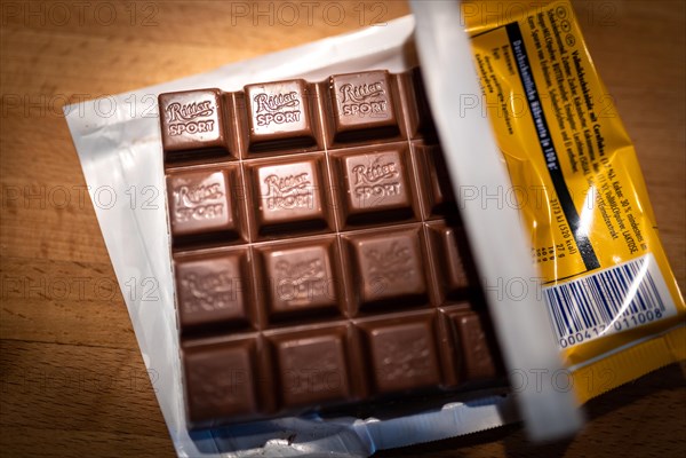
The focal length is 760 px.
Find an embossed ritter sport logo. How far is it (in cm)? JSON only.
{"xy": [210, 291], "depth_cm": 20.1}
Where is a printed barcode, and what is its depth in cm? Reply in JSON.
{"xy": [608, 301], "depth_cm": 20.6}
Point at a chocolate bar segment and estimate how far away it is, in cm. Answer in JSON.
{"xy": [318, 252], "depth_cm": 20.3}
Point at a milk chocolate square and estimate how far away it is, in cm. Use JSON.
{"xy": [193, 123], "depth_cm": 20.8}
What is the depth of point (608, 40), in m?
0.24
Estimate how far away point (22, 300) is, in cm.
22.0
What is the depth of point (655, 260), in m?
0.21
